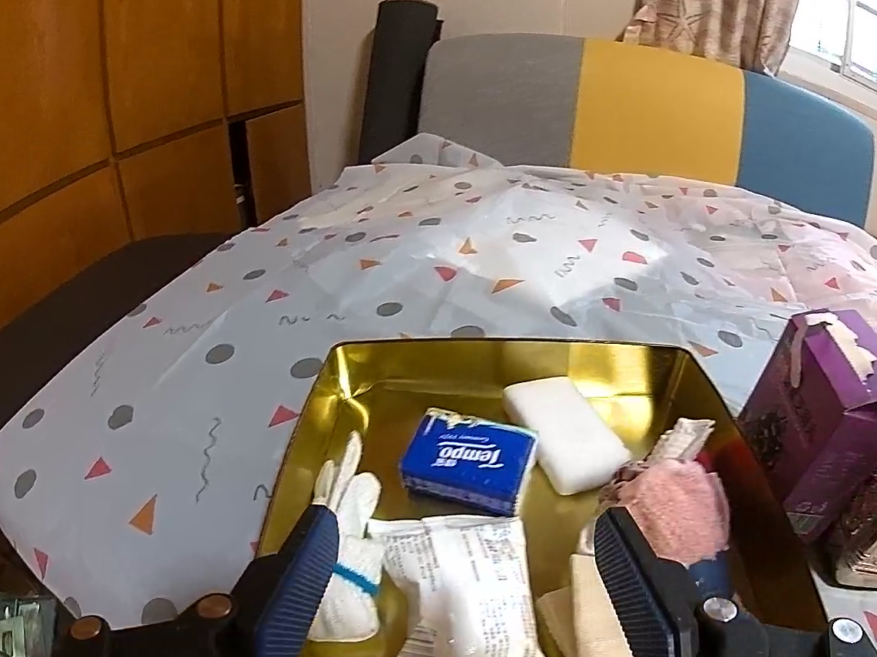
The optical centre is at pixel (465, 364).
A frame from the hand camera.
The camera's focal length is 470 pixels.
What translation vector, in centimeters, points from the camera to the white sponge? Axes: x right, y up, z backward. Answer: (6.6, -3.4, -30.2)
Estimate the offset from the camera to the blue Tempo tissue pack in centimeters, expressed along x right, y up, z backward. Answer: (0.2, -4.4, -27.4)
Using the camera axes x right, y up, z backward, what are the x, y, z coordinates of the white wipes packet in centimeters? Answer: (0.2, -9.8, -20.2)
